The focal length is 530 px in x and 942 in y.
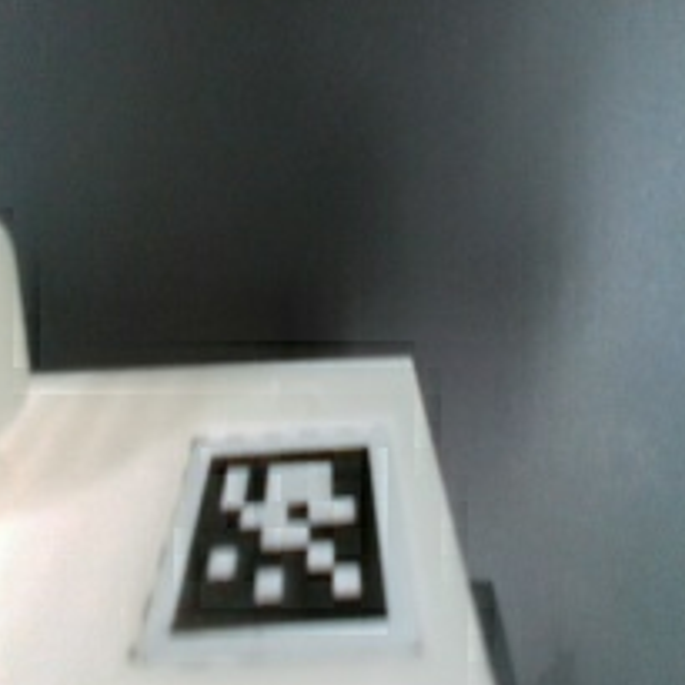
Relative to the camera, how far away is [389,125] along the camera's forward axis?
98 mm

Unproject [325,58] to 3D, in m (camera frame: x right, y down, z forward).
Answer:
(-0.003, -0.029, 0.096)

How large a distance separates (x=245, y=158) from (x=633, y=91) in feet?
0.238

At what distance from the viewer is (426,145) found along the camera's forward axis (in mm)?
99

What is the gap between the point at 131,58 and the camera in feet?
0.309

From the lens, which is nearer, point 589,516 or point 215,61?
point 215,61

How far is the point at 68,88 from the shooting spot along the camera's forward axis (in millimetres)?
94

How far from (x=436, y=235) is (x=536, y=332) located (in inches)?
0.94

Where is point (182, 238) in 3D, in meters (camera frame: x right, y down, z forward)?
(-0.030, -0.011, 0.100)

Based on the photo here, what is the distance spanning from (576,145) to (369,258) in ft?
0.134

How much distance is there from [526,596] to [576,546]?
1.2cm

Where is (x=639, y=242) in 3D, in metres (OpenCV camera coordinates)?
(0.058, -0.011, 0.104)

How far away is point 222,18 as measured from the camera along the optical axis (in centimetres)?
9.4

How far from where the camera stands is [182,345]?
104 mm

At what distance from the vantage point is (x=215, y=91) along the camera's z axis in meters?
0.096

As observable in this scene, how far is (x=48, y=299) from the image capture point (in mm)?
101

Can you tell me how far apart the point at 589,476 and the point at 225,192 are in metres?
0.083

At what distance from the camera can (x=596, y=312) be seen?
10.7cm
